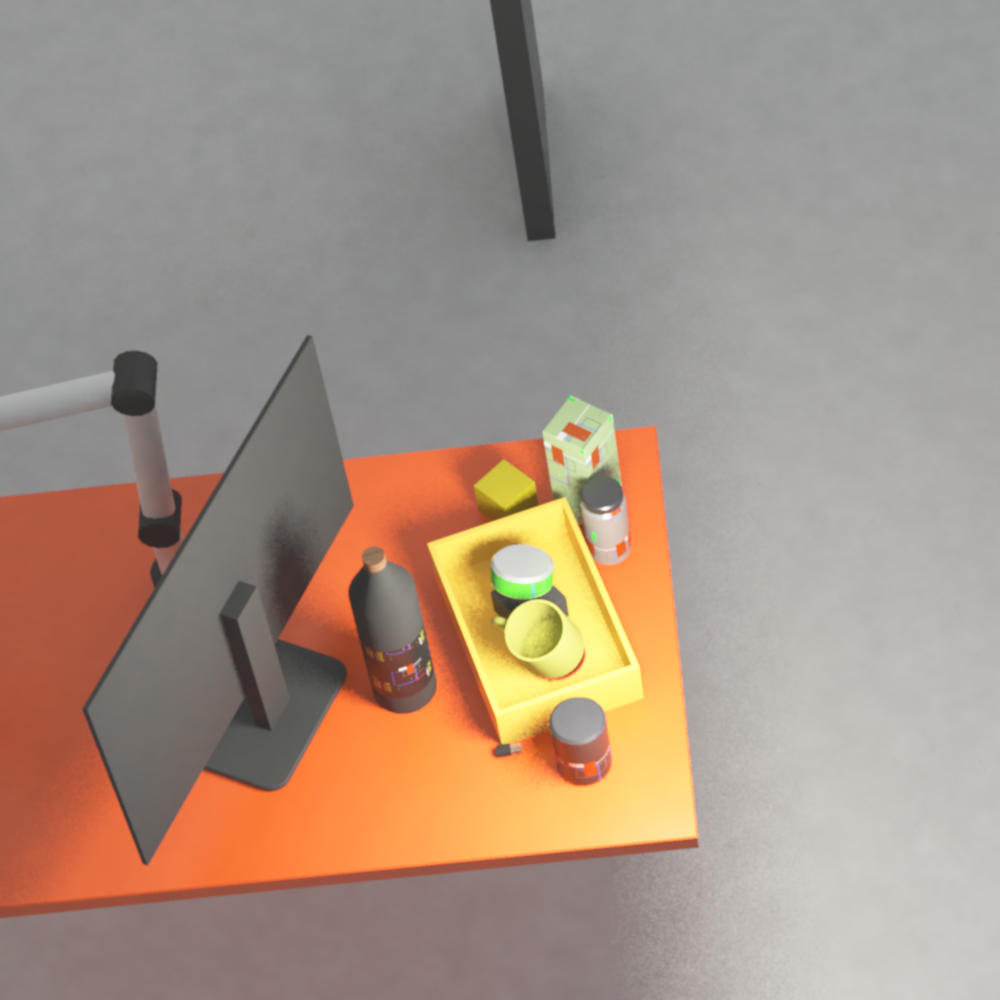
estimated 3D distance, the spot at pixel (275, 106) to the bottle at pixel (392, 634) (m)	2.01
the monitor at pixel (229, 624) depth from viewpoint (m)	4.32
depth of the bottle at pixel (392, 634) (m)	4.37
